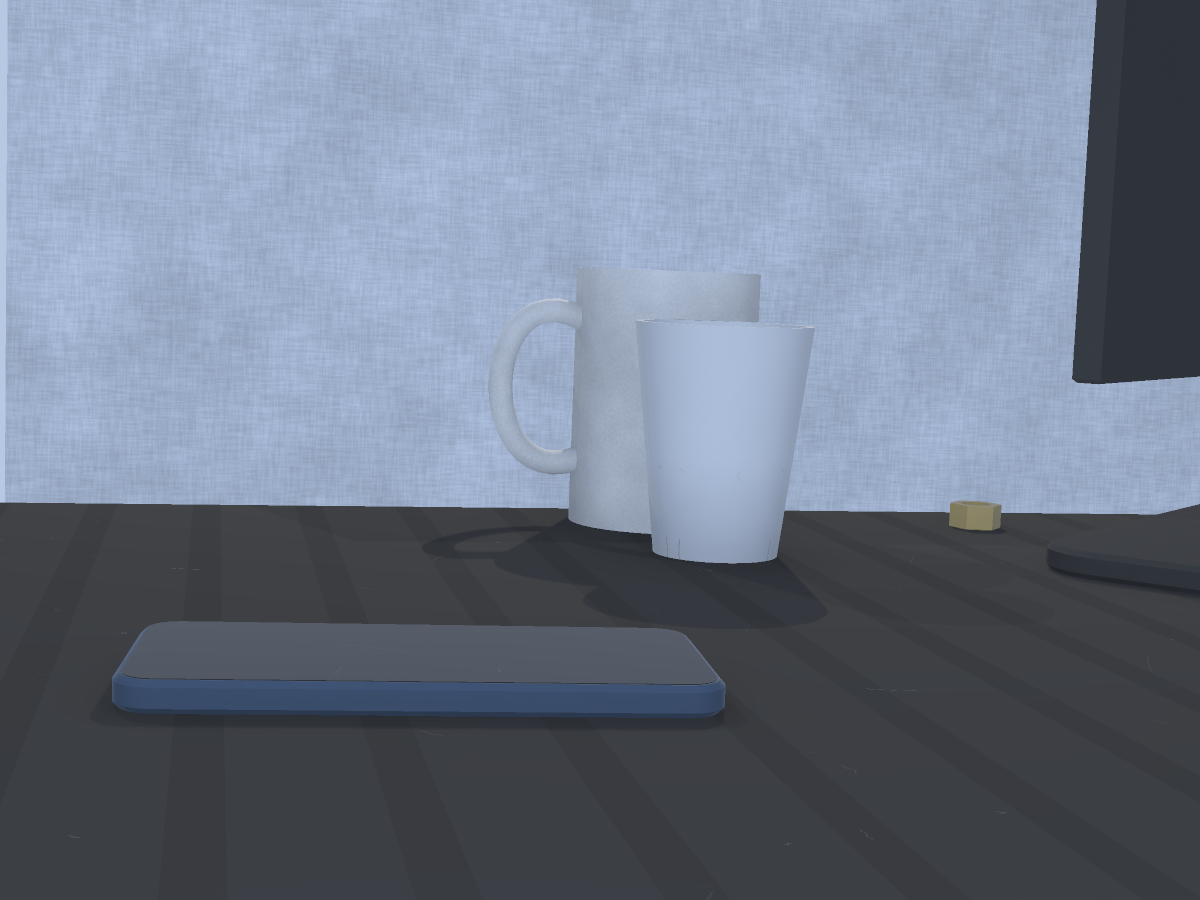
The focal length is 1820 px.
Which is closest to the camera between the cup seen at x=720, y=433 and the nut seen at x=975, y=515?
=> The cup is in front.
how about the phone seen at x=415, y=671, is it farther than 90 cm from the camera
=> No
From this vantage point, how far off is point x=1111, y=196?
=> It's 47.7 cm away.
Which one is closer to the lens, point x=1056, y=219 or point x=203, y=625, in this image?
=> Point x=203, y=625 is nearer the lens.
